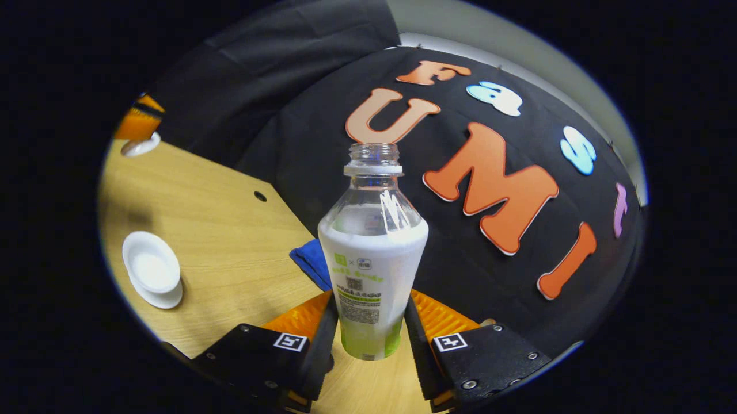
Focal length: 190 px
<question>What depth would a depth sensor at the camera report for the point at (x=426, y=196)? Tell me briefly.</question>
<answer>Maybe 0.457 metres.</answer>
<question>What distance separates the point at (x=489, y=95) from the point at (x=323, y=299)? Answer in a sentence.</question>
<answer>They're about 0.831 metres apart.</answer>
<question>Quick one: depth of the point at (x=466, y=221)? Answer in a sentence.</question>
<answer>It's 0.411 metres away.</answer>
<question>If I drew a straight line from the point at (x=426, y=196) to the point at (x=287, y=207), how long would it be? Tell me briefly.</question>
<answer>~0.469 metres</answer>
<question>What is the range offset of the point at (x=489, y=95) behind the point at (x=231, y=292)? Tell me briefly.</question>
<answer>Estimated 0.271 metres.</answer>
